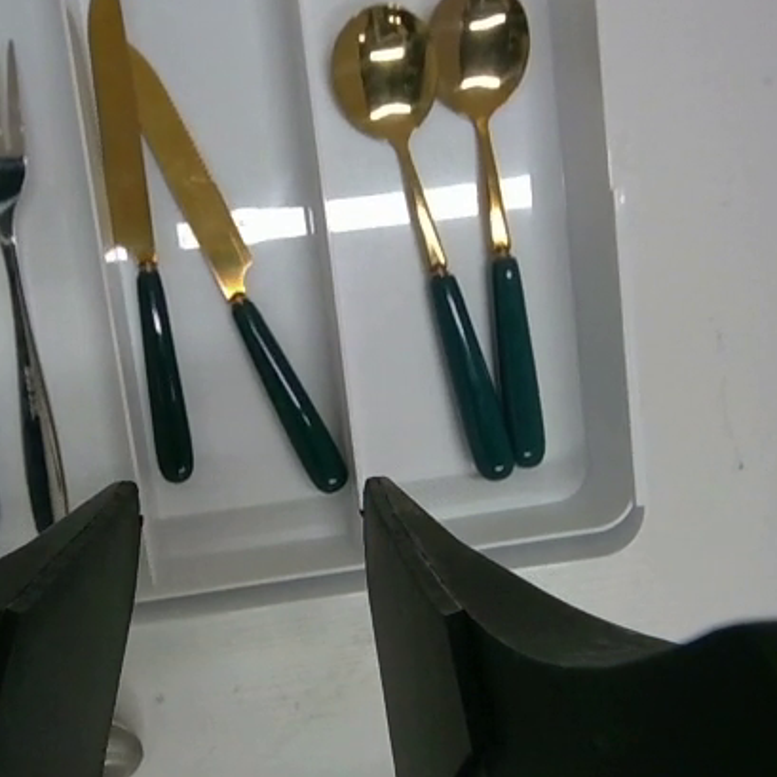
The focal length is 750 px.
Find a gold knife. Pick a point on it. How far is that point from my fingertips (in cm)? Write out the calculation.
Where the fingertips would meet: pixel (251, 496), depth ≈ 14.9 cm
Gold knife: pixel (194, 192), depth ≈ 28.5 cm
Ahead = object depth − fingertip depth = 28.5 − 14.9 = 13.6 cm
Right of the fingertips ≈ -2.6 cm
Down from the fingertips ≈ -9.7 cm
Straight-line distance = √(ahead² + right² + down²) = √(13.6² + (-2.6)² + (-9.7)²) = 16.9 cm
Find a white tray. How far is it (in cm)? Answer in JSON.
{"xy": [238, 18], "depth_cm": 28.1}
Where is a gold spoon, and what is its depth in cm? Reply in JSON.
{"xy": [477, 23], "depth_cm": 27.1}
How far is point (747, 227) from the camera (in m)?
0.307
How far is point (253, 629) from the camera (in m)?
0.318
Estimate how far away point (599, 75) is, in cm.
26.5
